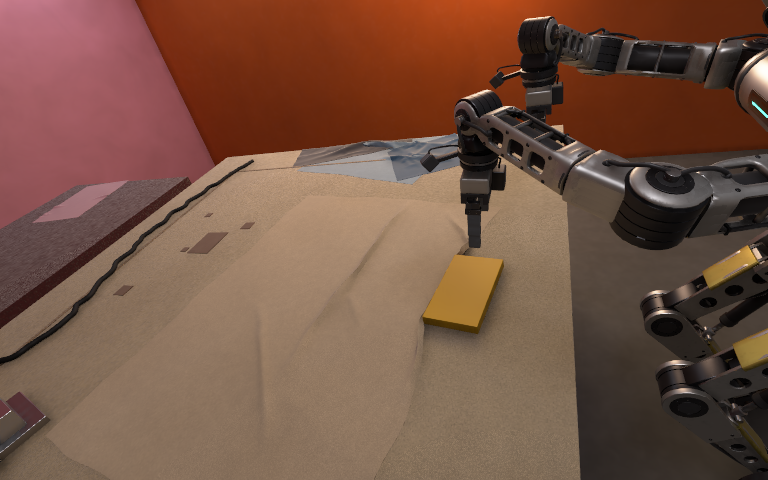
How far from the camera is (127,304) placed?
1234mm

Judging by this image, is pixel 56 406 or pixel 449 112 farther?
pixel 449 112

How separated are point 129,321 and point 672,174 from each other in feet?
4.164

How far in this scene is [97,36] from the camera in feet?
9.109

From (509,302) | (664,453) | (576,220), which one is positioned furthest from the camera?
(576,220)

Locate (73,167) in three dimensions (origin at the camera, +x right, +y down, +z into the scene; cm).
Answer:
(-194.3, -45.4, 263.5)

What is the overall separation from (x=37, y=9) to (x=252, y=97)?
4.238 ft

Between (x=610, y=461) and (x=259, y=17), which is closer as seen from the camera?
(x=610, y=461)

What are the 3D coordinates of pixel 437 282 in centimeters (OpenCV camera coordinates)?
(12.8, 10.1, 100.4)

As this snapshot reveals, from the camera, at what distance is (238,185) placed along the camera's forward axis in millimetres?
1816

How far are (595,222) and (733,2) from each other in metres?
1.240

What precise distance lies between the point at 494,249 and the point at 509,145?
1.606 ft

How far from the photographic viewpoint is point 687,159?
2.477 meters

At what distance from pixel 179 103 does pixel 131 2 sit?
2.379ft

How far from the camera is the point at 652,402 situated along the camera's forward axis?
136.1 centimetres

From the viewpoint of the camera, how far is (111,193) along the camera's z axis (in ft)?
7.053

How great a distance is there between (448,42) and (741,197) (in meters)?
2.393

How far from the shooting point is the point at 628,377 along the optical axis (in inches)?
57.05

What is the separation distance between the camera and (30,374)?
1.066 m

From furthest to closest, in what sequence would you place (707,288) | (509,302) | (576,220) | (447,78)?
1. (447,78)
2. (576,220)
3. (707,288)
4. (509,302)

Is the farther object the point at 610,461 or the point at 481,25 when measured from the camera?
the point at 481,25

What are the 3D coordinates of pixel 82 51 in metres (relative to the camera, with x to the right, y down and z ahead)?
(-1.924, -1.203, 2.688)

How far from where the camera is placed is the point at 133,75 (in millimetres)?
3014
